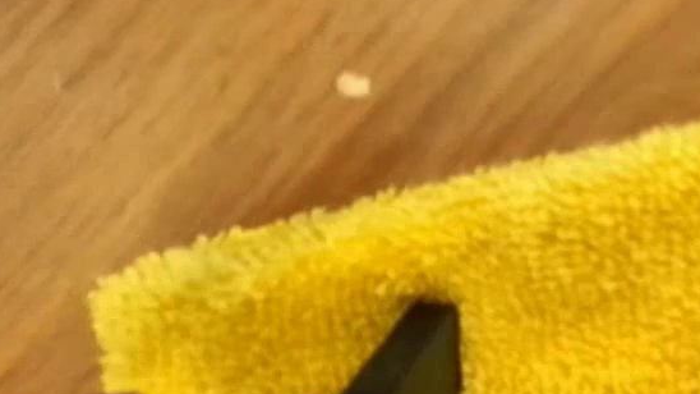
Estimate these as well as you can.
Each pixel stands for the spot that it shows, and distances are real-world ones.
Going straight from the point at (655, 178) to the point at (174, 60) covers 8 cm.
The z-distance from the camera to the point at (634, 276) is 14 cm.
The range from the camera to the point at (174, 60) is 16 cm.
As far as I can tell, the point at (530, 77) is 16 cm from the camera.
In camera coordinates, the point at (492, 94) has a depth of 16 cm.
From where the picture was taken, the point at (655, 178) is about 14 cm away.
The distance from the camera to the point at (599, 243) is 14 cm.
